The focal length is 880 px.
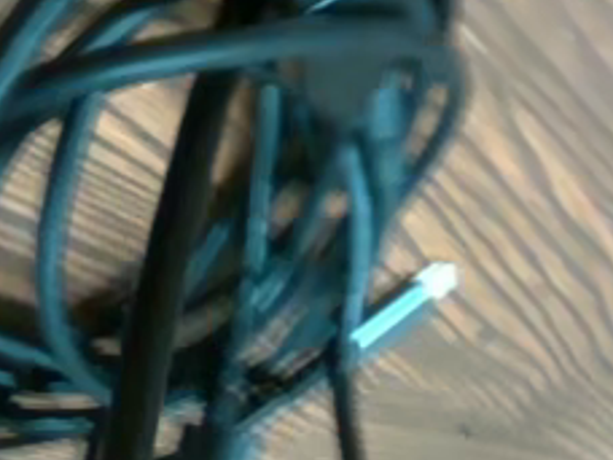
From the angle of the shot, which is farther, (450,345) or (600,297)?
(600,297)

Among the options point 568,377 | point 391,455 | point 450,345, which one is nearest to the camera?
point 450,345

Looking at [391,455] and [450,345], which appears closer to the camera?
[450,345]

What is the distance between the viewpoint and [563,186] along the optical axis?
0.833ft

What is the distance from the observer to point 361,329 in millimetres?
233

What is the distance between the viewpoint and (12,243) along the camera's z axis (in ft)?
0.485

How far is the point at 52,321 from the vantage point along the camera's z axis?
15.0 cm

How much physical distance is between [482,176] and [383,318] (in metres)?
0.043

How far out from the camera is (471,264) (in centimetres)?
25.1

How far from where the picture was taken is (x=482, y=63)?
198 mm

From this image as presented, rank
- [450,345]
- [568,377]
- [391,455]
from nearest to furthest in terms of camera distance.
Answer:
[450,345] < [391,455] < [568,377]

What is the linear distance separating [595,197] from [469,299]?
4.5 cm

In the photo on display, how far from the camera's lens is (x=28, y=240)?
150 millimetres

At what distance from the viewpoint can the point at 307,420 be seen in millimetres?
252

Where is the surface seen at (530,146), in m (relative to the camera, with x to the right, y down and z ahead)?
(0.053, -0.020, 0.231)

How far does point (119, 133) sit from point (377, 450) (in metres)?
0.181

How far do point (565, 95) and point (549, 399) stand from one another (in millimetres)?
167

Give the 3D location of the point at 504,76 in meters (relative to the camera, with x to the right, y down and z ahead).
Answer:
(0.041, -0.032, 0.206)

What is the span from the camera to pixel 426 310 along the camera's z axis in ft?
0.825

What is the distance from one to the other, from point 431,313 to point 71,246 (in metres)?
0.127

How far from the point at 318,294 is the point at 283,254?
0.014 m

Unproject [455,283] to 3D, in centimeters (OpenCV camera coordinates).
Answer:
(3.9, 1.5, 25.2)
